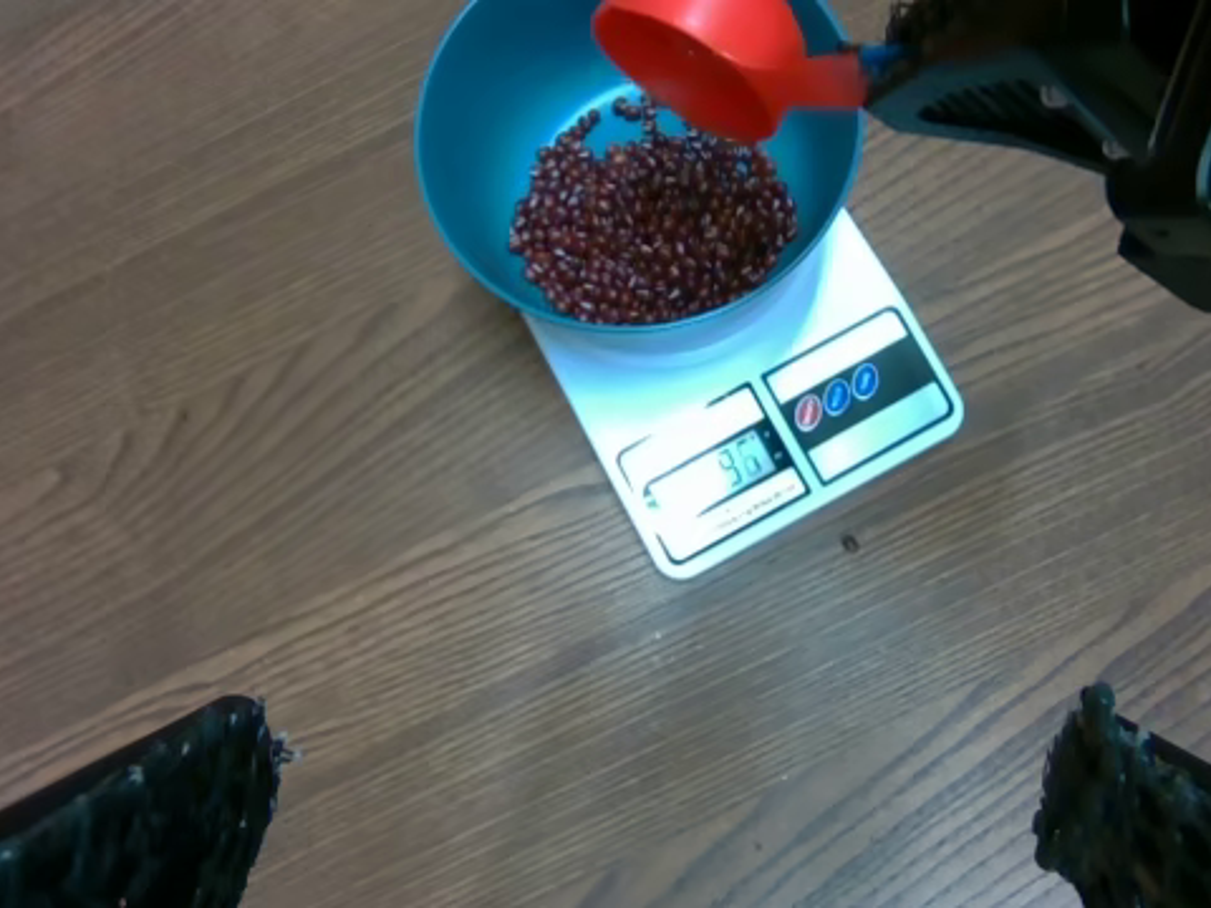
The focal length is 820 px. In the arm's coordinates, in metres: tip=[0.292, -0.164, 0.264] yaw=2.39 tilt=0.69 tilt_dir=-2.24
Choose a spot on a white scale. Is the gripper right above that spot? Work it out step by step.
White scale: at (753, 412)
Spot straight below the gripper: (711, 676)
Offset right in the image ≈ 0.019 m
Offset up in the image ≈ 0.113 m
Image right, in the arm's axes = (cos(yaw), sin(yaw)) = (cos(2.39), sin(2.39)) = (-0.731, 0.683)
Image up, in the arm's axes = (-sin(yaw), cos(yaw)) = (-0.683, -0.731)
Move = offset right * image right + offset up * image up = 0.019 * (-0.731, 0.683) + 0.113 * (-0.683, -0.731) = (-0.091, -0.070) m
New position = tip + move = (0.292, -0.164) + (-0.091, -0.070) = (0.201, -0.234) m
Length of the move = sqrt((-0.091)^2 + (-0.070)^2) = 0.115 m
Lined up (within 0.02 m)? 0.115 >= 0.02, so no
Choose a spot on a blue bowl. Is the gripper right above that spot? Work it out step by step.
Blue bowl: at (523, 74)
Spot straight below the gripper: (711, 676)
Offset right in the image ≈ -0.080 m
Offset up in the image ≈ 0.251 m
Image right, in the arm's axes = (cos(yaw), sin(yaw)) = (cos(2.39), sin(2.39)) = (-0.731, 0.683)
Image up, in the arm's axes = (-sin(yaw), cos(yaw)) = (-0.683, -0.731)
Move = offset right * image right + offset up * image up = -0.080 * (-0.731, 0.683) + 0.251 * (-0.683, -0.731) = (-0.113, -0.238) m
New position = tip + move = (0.292, -0.164) + (-0.113, -0.238) = (0.179, -0.402) m
Length of the move = sqrt((-0.113)^2 + (-0.238)^2) = 0.263 m
Lined up (within 0.02 m)? 0.263 >= 0.02, so no
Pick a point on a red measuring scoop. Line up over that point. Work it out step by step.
Red measuring scoop: at (707, 51)
Spot straight below the gripper: (711, 676)
Offset right in the image ≈ 0.002 m
Offset up in the image ≈ 0.178 m
Image right, in the arm's axes = (cos(yaw), sin(yaw)) = (cos(2.39), sin(2.39)) = (-0.731, 0.683)
Image up, in the arm's axes = (-sin(yaw), cos(yaw)) = (-0.683, -0.731)
Move = offset right * image right + offset up * image up = 0.002 * (-0.731, 0.683) + 0.178 * (-0.683, -0.731) = (-0.123, -0.129) m
New position = tip + move = (0.292, -0.164) + (-0.123, -0.129) = (0.169, -0.293) m
Length of the move = sqrt((-0.123)^2 + (-0.129)^2) = 0.178 m
Lined up before moving (within 0.02 m)? 0.178 >= 0.02, so no
